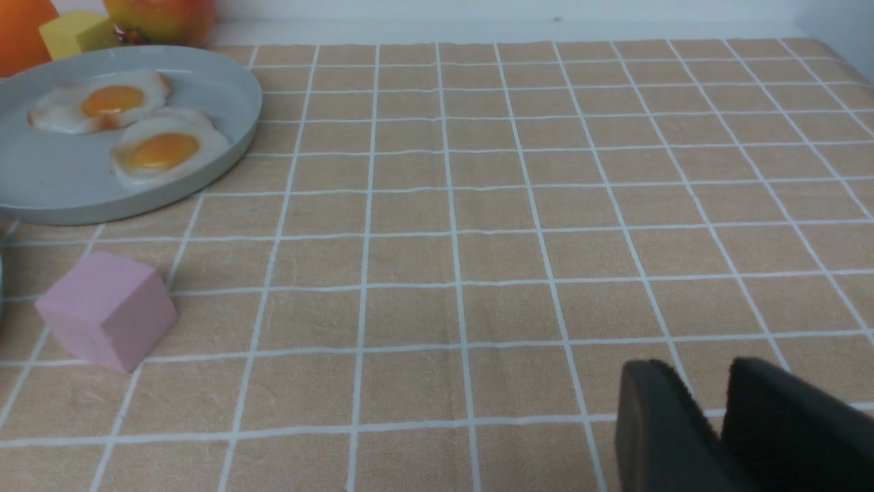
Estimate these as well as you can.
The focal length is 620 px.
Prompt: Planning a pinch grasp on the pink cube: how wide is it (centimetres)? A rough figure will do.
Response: About 5 cm

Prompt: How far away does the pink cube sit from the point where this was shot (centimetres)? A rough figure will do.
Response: About 25 cm

